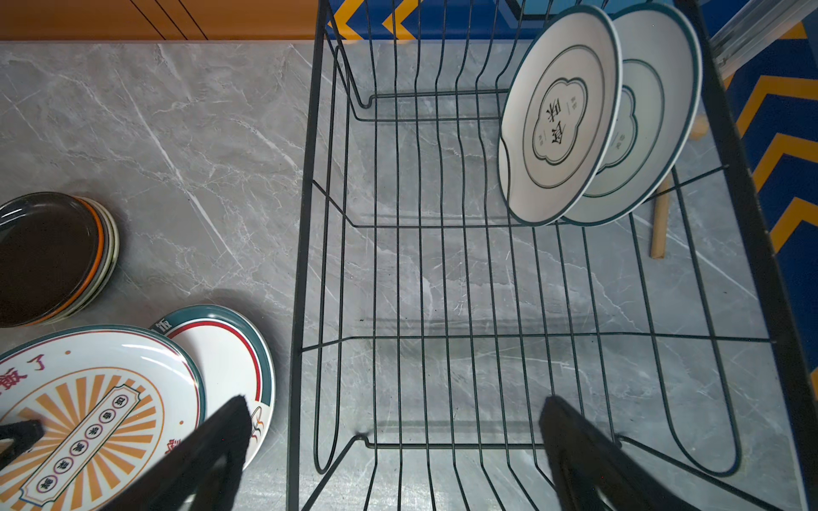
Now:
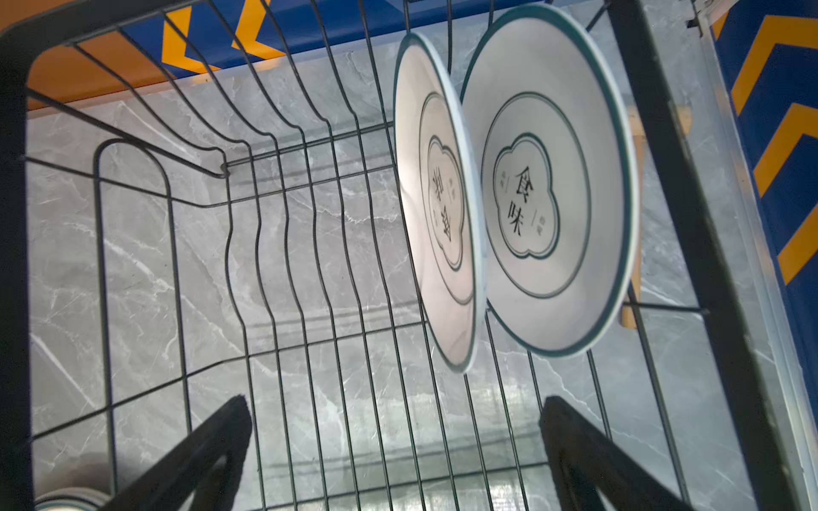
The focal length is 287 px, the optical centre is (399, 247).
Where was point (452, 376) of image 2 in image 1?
[521, 273]
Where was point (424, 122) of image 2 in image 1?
[549, 71]
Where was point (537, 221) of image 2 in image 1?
[618, 139]
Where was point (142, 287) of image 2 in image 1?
[286, 173]
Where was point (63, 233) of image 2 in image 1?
[228, 126]
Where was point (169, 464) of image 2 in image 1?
on the gripper
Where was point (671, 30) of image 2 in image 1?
hidden
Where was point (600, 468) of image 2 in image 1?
on the gripper
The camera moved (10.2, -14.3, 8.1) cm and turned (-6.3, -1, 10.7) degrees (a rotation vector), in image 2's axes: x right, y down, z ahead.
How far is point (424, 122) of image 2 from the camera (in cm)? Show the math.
In image 1: (549, 71)
Lens distortion: small, but non-square pixels can throw off triangulation
Estimated depth ≈ 18.3 cm
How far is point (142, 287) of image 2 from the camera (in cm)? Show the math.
In image 1: (286, 173)
Lens distortion: small
Without the rotation = (286, 173) rotated by (6.3, 1, -10.7) degrees = (273, 162)
Disparity in x = 273 − 142 = 131 px
Pixels from centre = 273 − 399 = -126 px
Depth = (focal length × move right − pixels from centre × move ahead) / disparity = (287 × 10.2 − (-126) × 8.1) / 131 = (2927.4 − (-1020.6)) / 131 = 3948 / 131 = 30.1 cm
